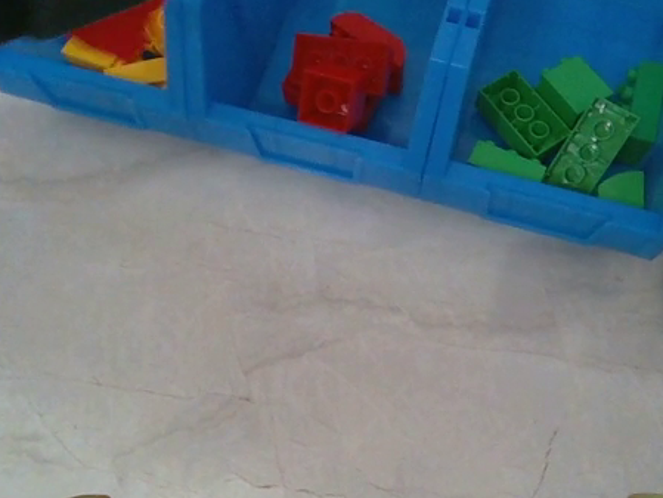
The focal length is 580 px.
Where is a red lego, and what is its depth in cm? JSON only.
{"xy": [356, 25], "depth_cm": 40.6}
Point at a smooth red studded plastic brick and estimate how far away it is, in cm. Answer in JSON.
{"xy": [332, 98], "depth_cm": 37.6}
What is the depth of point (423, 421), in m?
0.357
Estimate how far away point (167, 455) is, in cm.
35.2
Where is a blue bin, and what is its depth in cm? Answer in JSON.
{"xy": [619, 9], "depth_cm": 44.1}
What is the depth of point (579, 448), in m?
0.351
